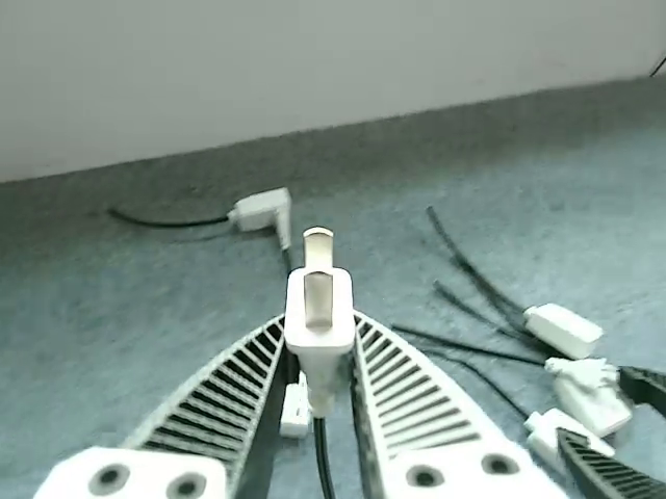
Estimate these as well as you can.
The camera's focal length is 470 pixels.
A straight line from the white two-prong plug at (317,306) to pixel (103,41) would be 40.5 centimetres long.
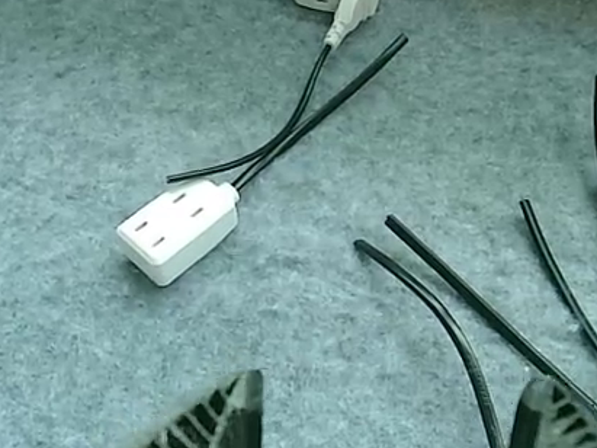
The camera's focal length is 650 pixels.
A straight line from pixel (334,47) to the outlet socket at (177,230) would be 14.6 centimetres long.
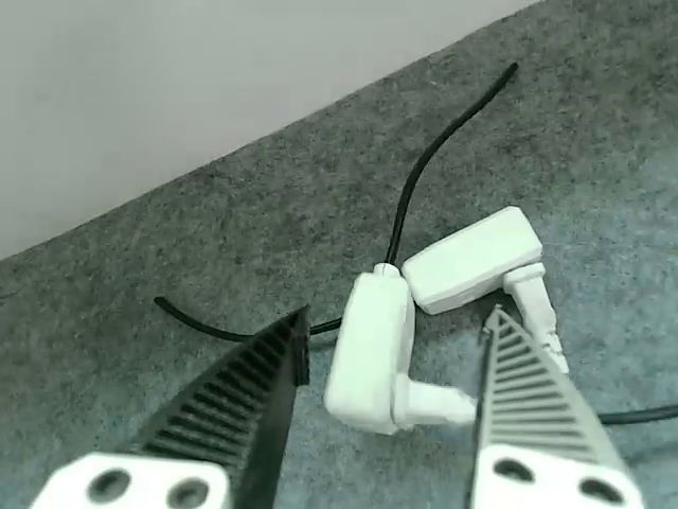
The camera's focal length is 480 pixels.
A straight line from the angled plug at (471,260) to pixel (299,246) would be 8.5 centimetres long.
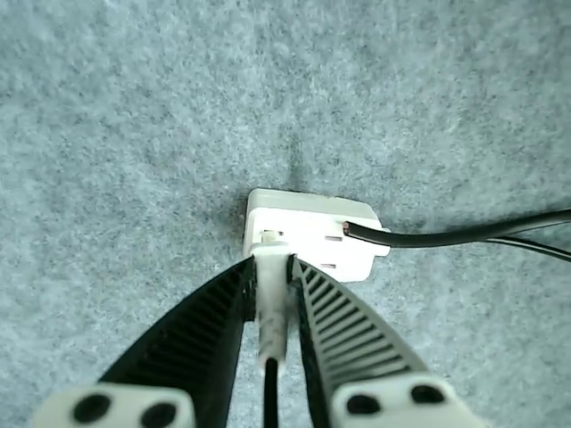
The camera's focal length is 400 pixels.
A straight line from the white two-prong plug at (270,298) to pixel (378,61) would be 8.8 centimetres long.
